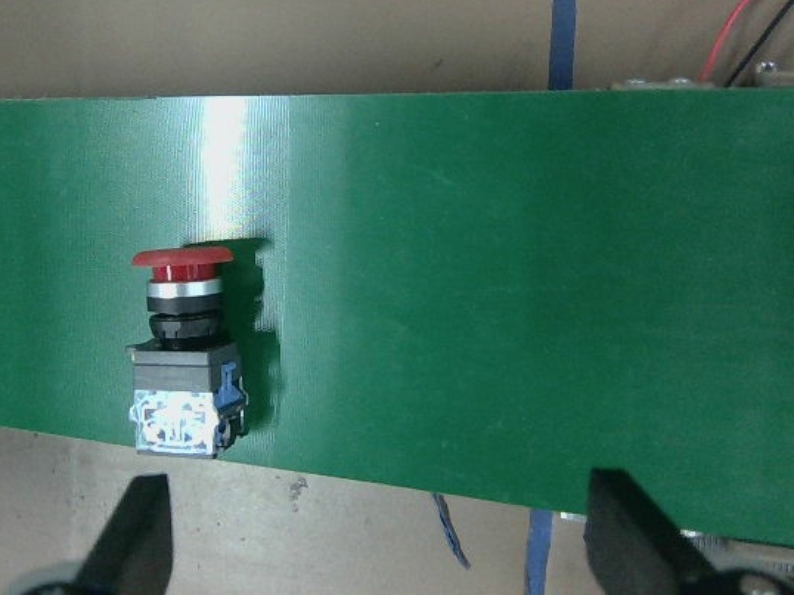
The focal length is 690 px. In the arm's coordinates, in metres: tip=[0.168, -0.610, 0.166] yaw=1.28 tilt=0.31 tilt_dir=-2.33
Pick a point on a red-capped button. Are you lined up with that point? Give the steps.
Red-capped button: at (171, 263)
Going straight down, the gripper lands at: (435, 397)
Gap right in the image ≈ -0.099 m
Gap up in the image ≈ 0.053 m
Image right, in the arm's axes = (cos(yaw), sin(yaw)) = (cos(1.28), sin(1.28)) = (0.287, 0.958)
Image up, in the arm's axes = (-sin(yaw), cos(yaw)) = (-0.958, 0.287)
Move = gap right * image right + gap up * image up = -0.099 * (0.287, 0.958) + 0.053 * (-0.958, 0.287) = (-0.079, -0.080) m
Target = tip + move = (0.168, -0.610) + (-0.079, -0.080) = (0.089, -0.690) m
Distance to move = sqrt((-0.079)^2 + (-0.080)^2) = 0.112 m
Lined up (within 0.02 m)? 0.112 >= 0.02, so no
